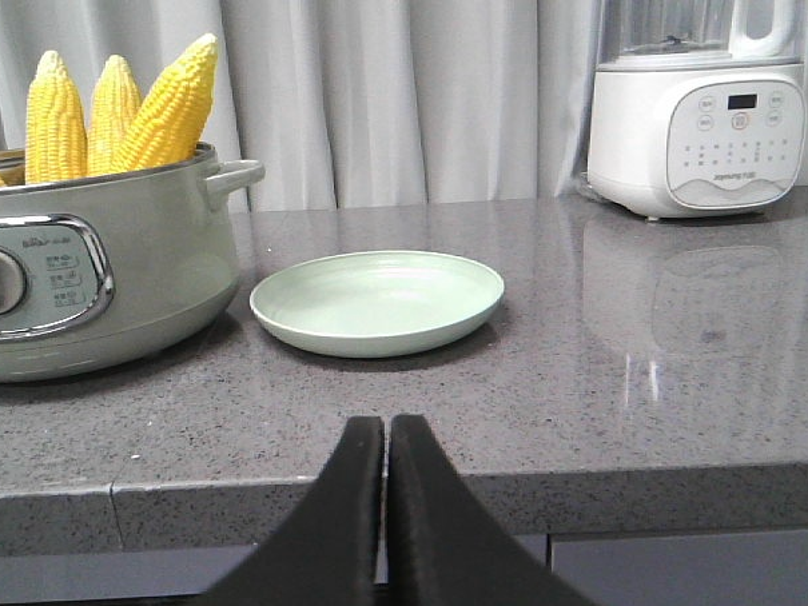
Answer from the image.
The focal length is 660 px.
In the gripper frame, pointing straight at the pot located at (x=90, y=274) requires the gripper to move down.
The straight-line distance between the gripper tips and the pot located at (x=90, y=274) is 0.34 metres.
